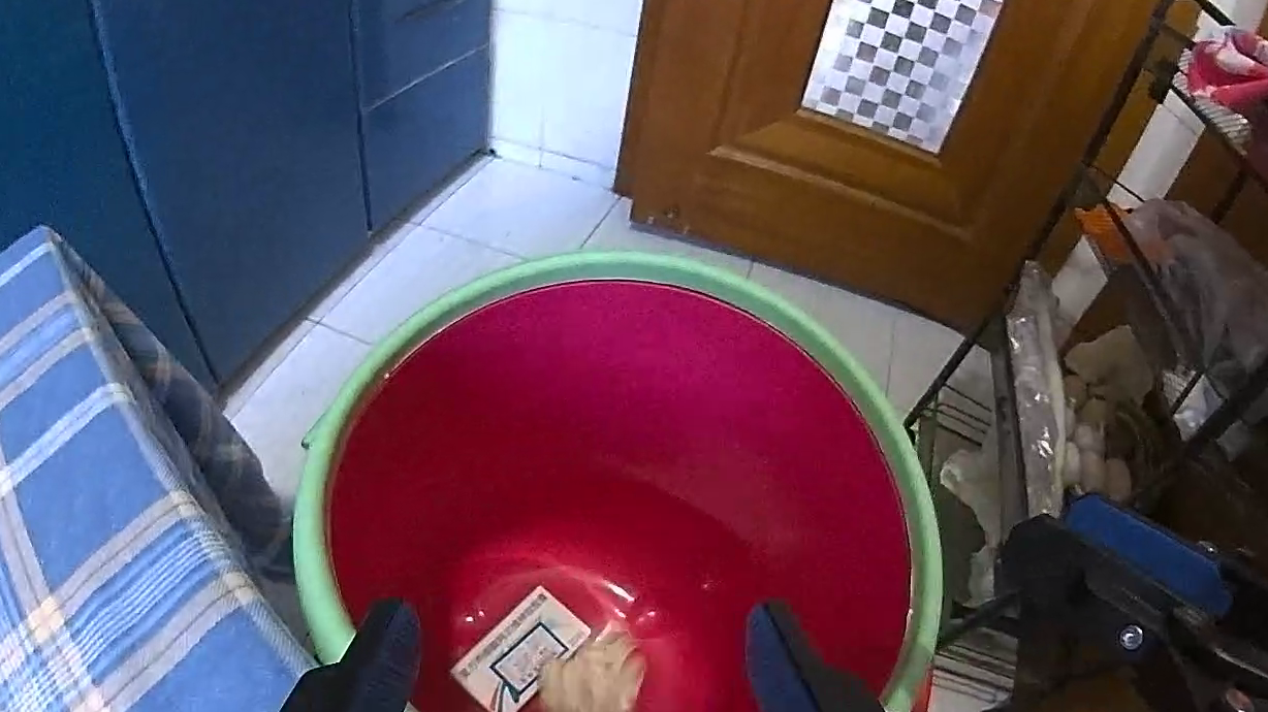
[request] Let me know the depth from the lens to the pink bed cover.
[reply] I'd need a view that shows the pink bed cover, and this one doesn't.
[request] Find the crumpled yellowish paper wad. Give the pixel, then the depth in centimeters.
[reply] <595, 682>, 38.7 centimeters
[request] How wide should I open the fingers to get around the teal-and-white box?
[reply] 4.1 centimeters.
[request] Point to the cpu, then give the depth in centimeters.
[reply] I can't tell, because I don't see any cpu.
